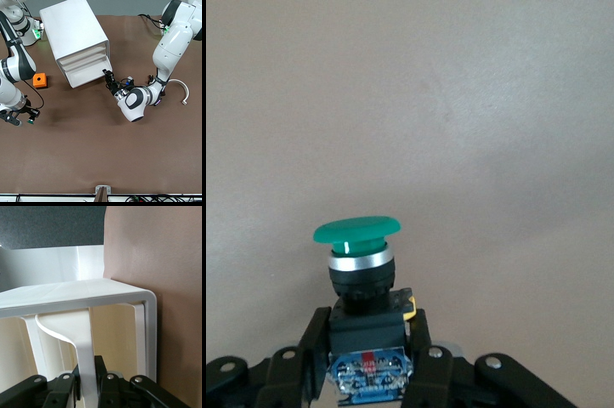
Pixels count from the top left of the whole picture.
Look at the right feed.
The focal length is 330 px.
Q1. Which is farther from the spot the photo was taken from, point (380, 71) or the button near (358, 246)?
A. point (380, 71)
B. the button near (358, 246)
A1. A

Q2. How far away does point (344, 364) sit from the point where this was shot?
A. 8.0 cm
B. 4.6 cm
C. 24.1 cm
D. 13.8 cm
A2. D

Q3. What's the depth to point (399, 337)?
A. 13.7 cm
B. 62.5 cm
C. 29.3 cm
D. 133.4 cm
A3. A

